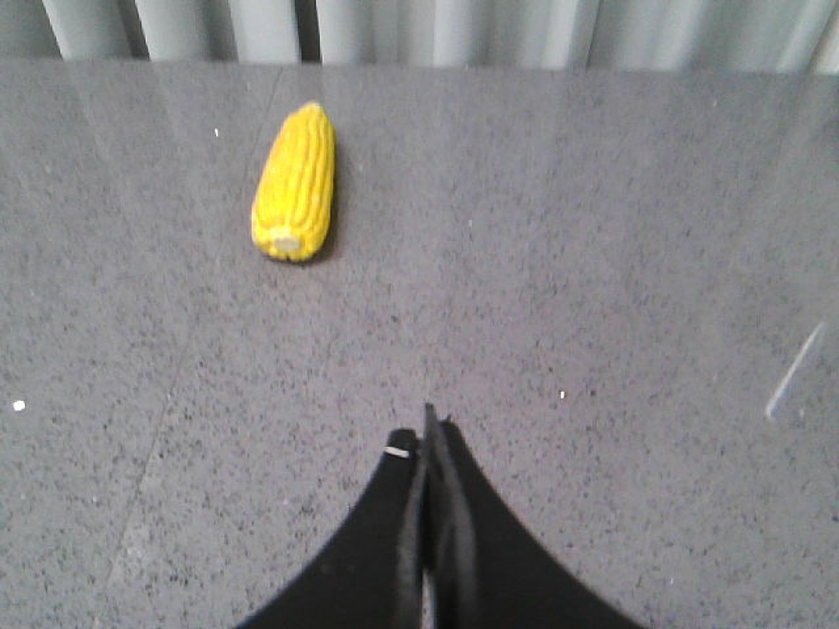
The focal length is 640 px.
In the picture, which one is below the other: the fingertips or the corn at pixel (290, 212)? the fingertips
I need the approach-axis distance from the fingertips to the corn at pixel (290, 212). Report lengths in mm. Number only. 313
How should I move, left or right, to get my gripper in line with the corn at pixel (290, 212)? left
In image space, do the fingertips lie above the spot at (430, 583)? yes
